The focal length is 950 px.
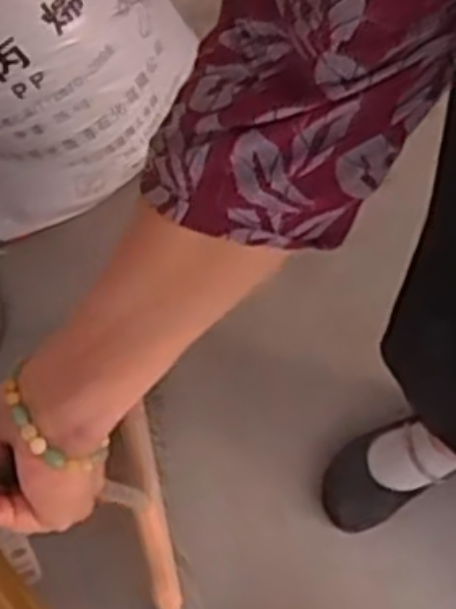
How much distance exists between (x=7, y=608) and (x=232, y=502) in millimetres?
316

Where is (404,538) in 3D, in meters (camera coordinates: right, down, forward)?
(0.200, 0.263, 1.187)

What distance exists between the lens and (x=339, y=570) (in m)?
1.182

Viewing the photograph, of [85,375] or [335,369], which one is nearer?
[85,375]

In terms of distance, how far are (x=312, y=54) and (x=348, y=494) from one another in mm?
895

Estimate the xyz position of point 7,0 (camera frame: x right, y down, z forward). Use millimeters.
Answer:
(-237, -326, 972)

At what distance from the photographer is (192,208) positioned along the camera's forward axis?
41.3 centimetres

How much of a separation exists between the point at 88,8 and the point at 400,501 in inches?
26.69

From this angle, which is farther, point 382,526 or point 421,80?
point 382,526

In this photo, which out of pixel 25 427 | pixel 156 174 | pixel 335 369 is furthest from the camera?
pixel 335 369

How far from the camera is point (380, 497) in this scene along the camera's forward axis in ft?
3.895

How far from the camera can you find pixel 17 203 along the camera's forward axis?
1262 mm

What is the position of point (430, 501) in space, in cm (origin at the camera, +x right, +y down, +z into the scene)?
(23.0, 22.0, 118.3)

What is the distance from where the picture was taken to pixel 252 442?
1.152 m

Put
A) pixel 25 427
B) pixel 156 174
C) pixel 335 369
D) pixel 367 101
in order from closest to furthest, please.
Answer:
1. pixel 367 101
2. pixel 156 174
3. pixel 25 427
4. pixel 335 369

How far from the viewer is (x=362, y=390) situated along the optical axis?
3.922 feet

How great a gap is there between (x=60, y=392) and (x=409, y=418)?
2.666 ft

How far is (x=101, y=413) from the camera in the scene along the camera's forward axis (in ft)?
1.502

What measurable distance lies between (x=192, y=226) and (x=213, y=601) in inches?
31.20

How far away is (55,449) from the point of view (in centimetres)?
46.9

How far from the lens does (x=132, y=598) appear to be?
3.677ft

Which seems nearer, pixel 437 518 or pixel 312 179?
pixel 312 179

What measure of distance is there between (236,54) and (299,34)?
4.3cm
